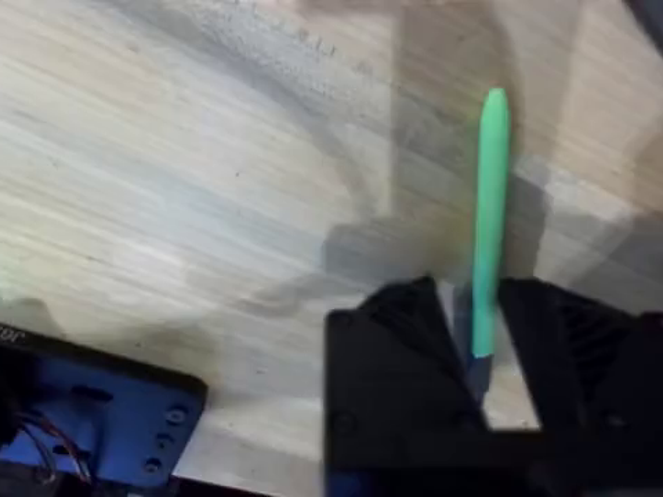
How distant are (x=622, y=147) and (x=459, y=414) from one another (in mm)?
122

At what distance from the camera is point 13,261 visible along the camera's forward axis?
18.9cm

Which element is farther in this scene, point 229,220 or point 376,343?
point 229,220

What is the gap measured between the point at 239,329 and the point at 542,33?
0.512ft

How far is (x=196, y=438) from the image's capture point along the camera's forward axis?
0.806ft

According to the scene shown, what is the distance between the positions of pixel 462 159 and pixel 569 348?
0.073 metres

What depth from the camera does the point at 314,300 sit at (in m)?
0.206

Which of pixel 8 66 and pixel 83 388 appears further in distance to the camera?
pixel 83 388

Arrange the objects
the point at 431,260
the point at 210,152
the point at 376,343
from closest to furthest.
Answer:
the point at 376,343, the point at 210,152, the point at 431,260

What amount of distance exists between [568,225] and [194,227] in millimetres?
143

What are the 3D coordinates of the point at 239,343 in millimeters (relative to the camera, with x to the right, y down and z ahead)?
(-39, 40, 216)

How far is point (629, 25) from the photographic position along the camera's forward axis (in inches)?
6.15

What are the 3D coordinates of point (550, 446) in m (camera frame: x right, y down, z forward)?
(0.047, 0.042, 0.105)

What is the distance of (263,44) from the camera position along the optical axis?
0.507ft

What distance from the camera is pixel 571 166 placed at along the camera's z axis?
0.181m

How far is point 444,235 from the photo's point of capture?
0.193 m

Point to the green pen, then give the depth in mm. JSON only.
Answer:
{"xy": [488, 221], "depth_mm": 184}

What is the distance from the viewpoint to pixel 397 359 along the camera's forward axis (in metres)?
0.140
